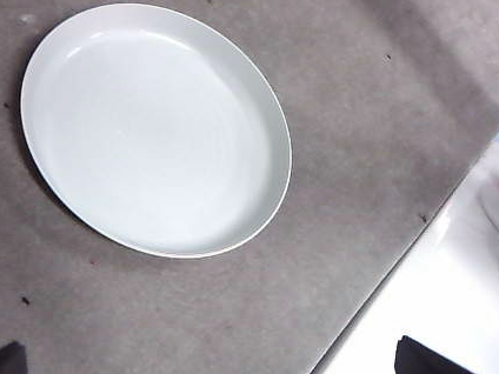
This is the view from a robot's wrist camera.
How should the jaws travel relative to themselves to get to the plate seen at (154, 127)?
left by 1.6 inches, up by 0.2 inches, forward by 10.2 inches
